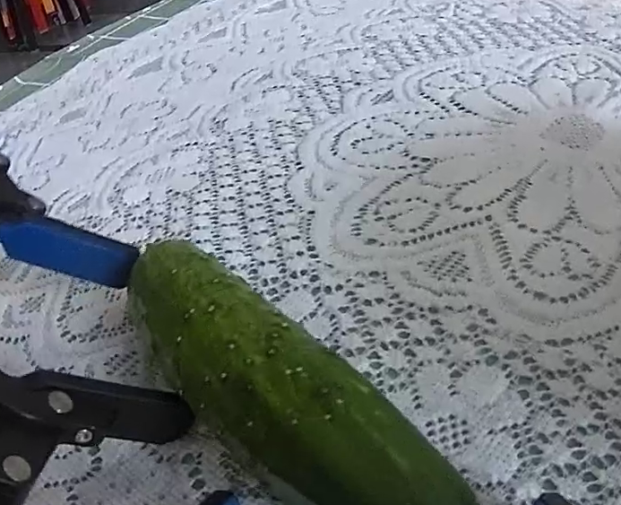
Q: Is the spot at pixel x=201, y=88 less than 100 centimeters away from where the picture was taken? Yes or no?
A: yes
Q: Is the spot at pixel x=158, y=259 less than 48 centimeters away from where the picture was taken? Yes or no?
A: yes
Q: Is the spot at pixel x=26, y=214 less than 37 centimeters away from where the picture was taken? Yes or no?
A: yes
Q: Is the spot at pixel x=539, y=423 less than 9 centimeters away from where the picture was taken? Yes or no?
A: no
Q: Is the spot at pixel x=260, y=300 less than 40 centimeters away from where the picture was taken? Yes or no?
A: yes
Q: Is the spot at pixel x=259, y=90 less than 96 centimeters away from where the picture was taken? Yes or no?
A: yes
